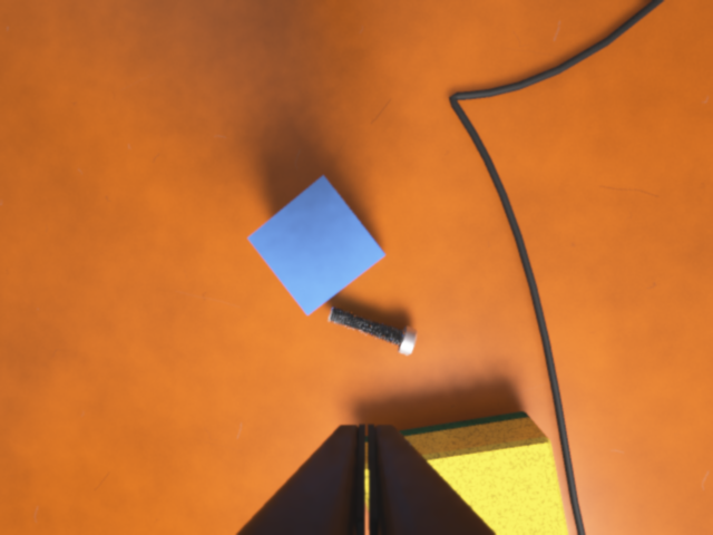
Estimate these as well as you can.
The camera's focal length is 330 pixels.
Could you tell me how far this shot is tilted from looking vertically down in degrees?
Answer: 6
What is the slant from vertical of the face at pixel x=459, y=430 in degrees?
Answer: 2
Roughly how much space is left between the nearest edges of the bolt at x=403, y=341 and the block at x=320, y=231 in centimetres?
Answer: 0.5
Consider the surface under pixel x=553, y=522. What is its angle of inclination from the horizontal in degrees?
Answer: 0
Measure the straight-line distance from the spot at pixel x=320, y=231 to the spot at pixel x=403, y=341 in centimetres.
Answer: 7.7
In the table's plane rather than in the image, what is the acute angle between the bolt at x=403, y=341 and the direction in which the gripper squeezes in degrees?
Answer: 19
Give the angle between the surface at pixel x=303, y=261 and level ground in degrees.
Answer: 0
